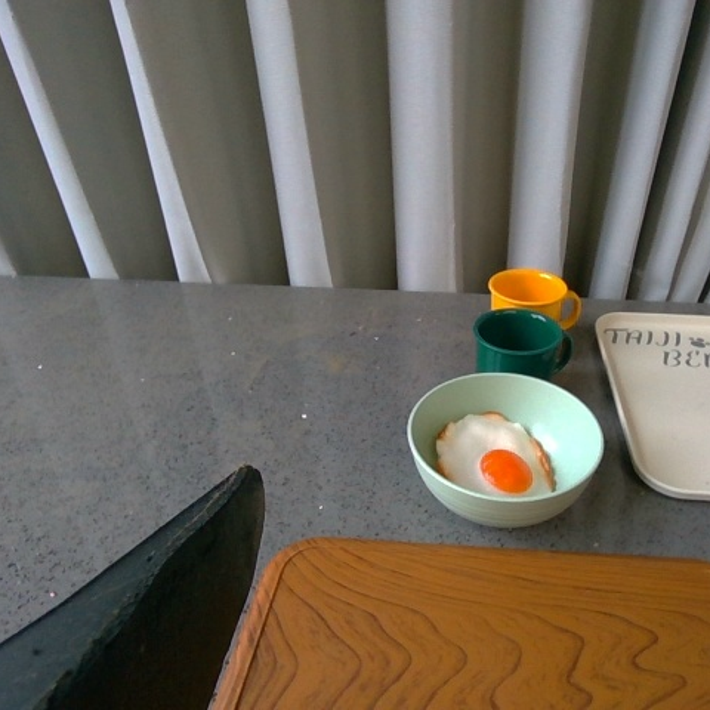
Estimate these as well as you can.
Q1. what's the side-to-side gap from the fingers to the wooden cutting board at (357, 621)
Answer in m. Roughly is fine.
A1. 0.06 meters left

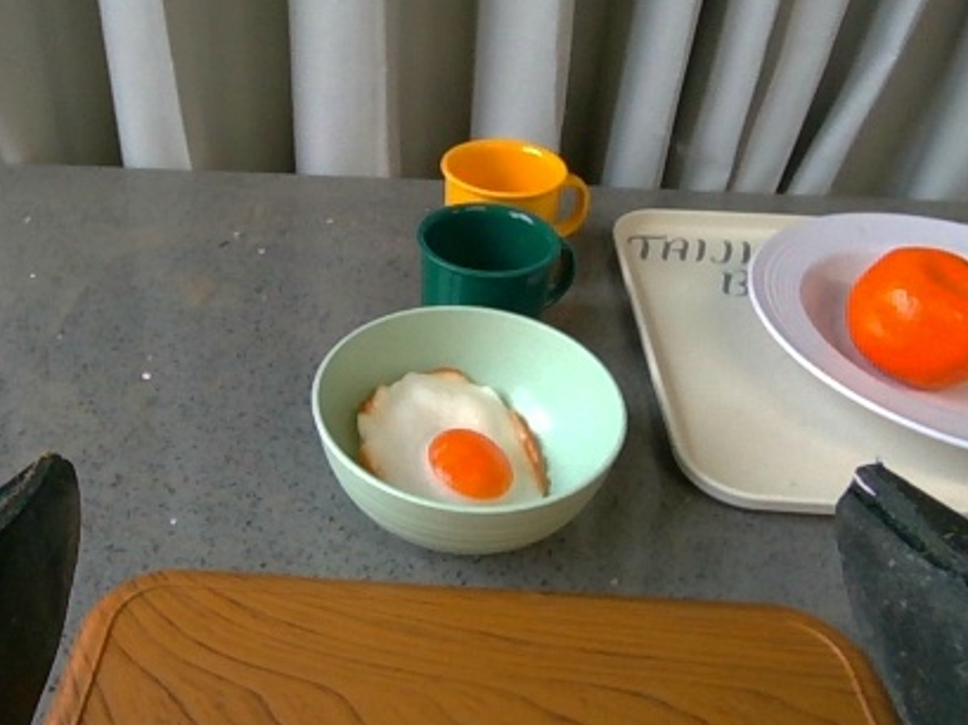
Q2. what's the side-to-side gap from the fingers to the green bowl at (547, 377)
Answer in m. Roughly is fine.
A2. 0.08 meters right

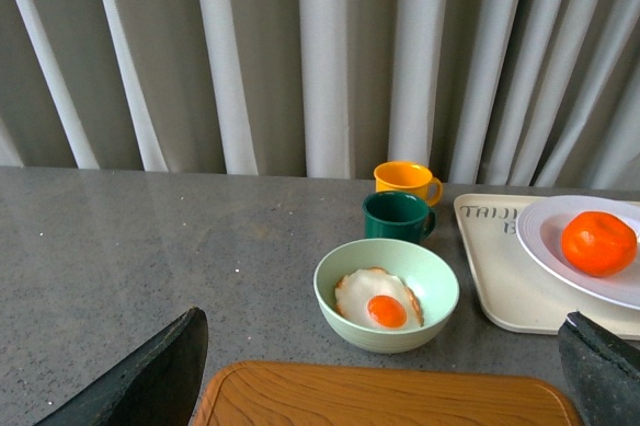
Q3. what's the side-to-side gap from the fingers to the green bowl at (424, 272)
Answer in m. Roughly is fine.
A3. 0.08 meters right

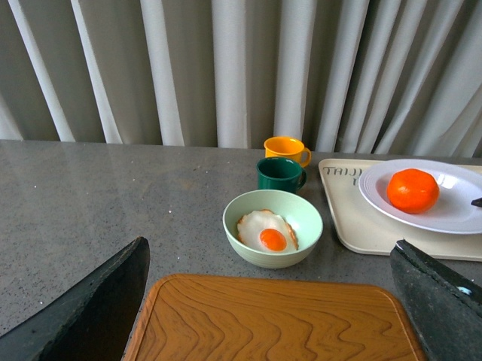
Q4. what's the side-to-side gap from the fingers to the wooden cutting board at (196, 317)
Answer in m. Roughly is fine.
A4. 0.06 meters left

